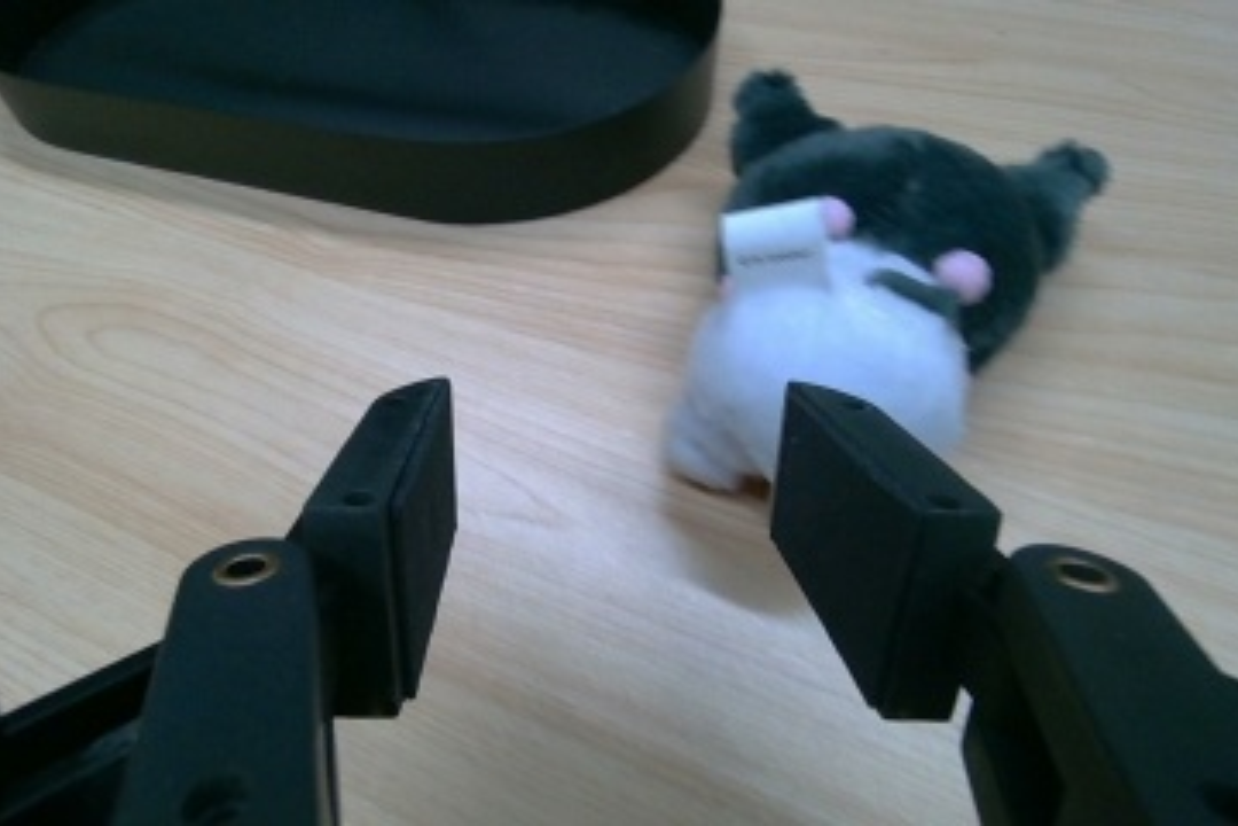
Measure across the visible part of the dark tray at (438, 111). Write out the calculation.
Actual size: about 24.8 cm
Edge pixels: (12, 111), (706, 111)
Size in pixels = 706 - 12 = 694 px
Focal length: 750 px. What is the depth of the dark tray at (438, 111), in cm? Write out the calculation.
Depth = focal length * actual size / size in pixels = 750 * 24.8 / 694 = 26.8 cm
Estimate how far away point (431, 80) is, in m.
0.280
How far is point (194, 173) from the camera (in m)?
0.257
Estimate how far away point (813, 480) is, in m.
0.092
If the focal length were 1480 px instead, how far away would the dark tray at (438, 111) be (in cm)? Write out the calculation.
Depth = focal length * actual size / size in pixels = 1480 * 24.8 / 694 = 52.9 cm
